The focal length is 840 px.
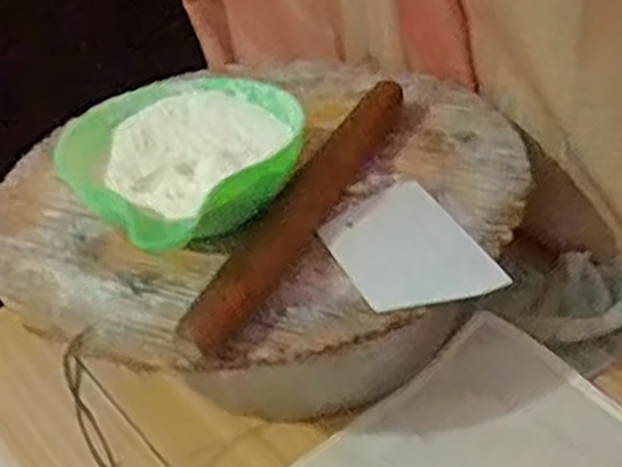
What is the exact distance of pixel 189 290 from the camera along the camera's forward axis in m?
0.499

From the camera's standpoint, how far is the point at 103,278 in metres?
0.520

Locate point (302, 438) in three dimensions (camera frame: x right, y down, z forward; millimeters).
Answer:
(-5, 136, 565)

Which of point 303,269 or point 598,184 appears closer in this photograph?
point 303,269

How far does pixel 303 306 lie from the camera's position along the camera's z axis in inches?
18.79

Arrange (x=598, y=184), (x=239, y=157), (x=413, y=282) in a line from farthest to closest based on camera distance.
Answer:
(x=598, y=184), (x=239, y=157), (x=413, y=282)

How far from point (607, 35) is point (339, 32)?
1.074ft

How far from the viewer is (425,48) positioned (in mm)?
697

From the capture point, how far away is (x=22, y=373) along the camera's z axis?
659 millimetres

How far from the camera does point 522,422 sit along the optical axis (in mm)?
541

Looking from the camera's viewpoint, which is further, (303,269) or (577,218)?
(577,218)

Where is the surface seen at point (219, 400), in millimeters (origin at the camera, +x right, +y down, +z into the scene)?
(-63, 115, 593)

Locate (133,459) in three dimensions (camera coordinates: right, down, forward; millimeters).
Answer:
(-115, 149, 570)

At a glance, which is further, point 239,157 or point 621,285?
point 621,285

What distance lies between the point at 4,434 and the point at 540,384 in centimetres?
37.2

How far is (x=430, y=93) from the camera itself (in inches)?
26.57

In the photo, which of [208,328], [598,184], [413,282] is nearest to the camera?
[208,328]

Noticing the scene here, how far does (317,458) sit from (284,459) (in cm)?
2.5

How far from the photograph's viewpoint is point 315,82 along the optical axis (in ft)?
2.344

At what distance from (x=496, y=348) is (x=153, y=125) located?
0.916ft

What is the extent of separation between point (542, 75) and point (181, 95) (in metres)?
0.252

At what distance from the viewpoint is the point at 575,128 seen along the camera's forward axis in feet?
1.939

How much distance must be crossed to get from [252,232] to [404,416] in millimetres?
174
